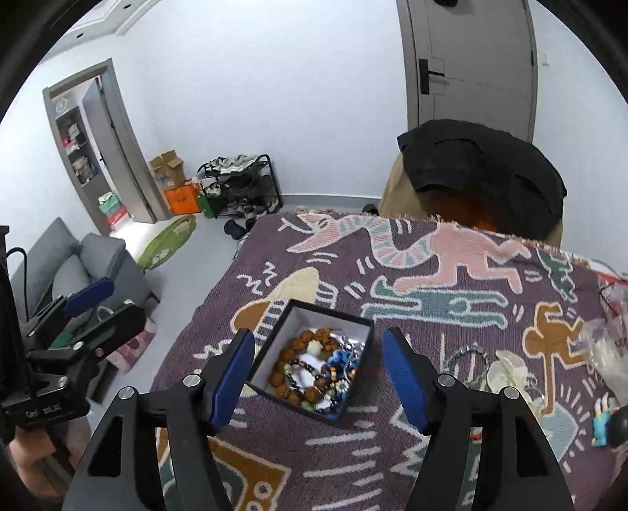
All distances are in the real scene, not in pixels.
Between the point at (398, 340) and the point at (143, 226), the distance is 3.18 m.
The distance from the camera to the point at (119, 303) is 1.06 m.
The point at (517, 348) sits 0.23 m from the camera.
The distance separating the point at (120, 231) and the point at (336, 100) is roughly 3.12 m.
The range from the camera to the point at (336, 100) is 1.26 m.
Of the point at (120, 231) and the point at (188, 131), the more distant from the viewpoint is the point at (120, 231).
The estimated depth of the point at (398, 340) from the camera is 0.10 m.
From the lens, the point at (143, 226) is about 2.36 m away.
